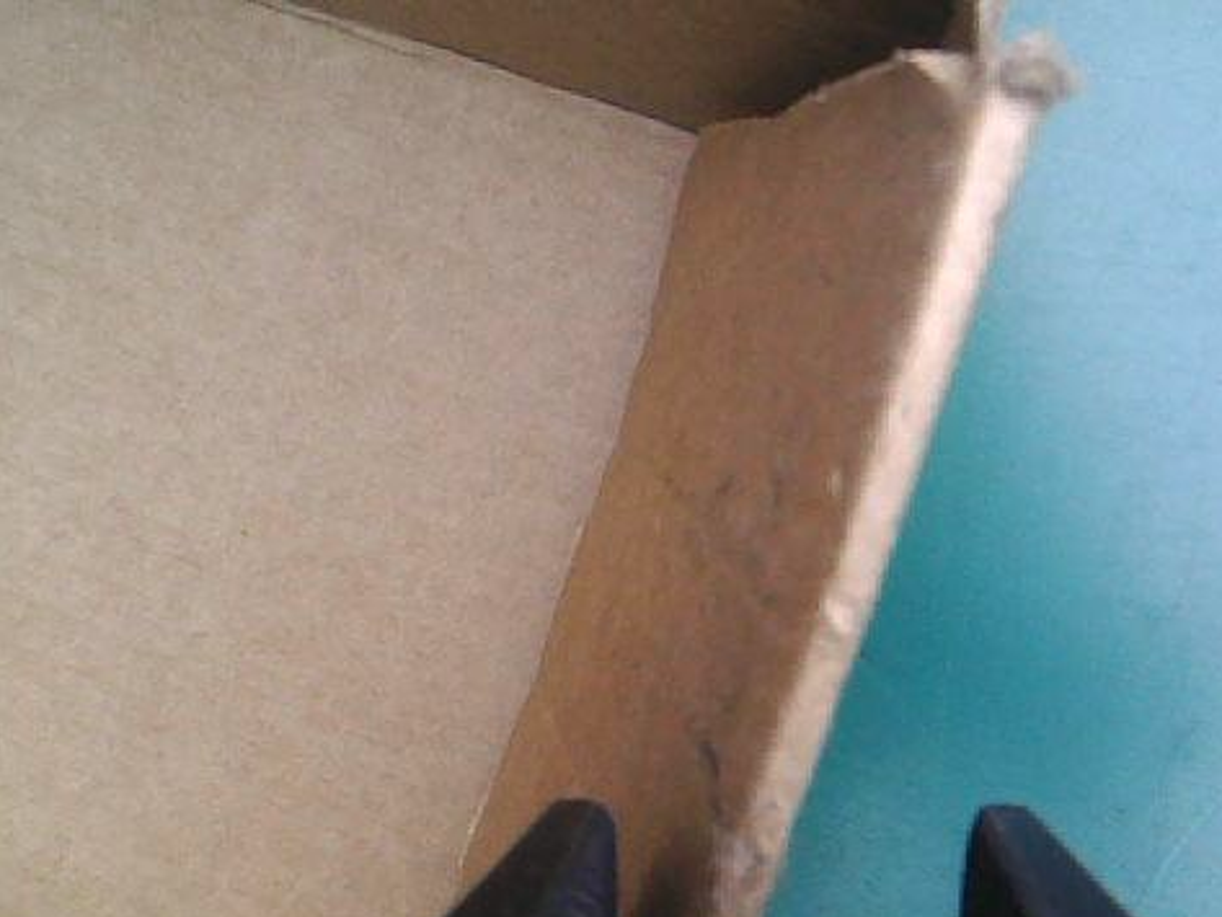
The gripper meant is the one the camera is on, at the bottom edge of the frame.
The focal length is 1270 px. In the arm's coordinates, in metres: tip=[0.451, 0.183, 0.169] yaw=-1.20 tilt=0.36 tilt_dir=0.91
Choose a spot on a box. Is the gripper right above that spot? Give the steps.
Box: at (448, 375)
Where the gripper would land: (789, 895)
Error right in the picture ≈ -0.069 m
Error up in the picture ≈ 0.055 m
Picture right, in the arm's axes = (cos(yaw), sin(yaw)) = (cos(-1.20), sin(-1.20)) = (0.362, -0.932)
Picture up, in the arm's axes = (-sin(yaw), cos(yaw)) = (0.932, 0.362)
Move = error right × picture right + error up × picture up = -0.069 × (0.362, -0.932) + 0.055 × (0.932, 0.362) = (0.026, 0.084) m
Goal = tip + move = (0.451, 0.183) + (0.026, 0.084) = (0.477, 0.267) m
Length of the move = √(0.026² + 0.084²) = 0.088 m
Lined up (within 0.02 m)? 0.088 ≥ 0.02, so no
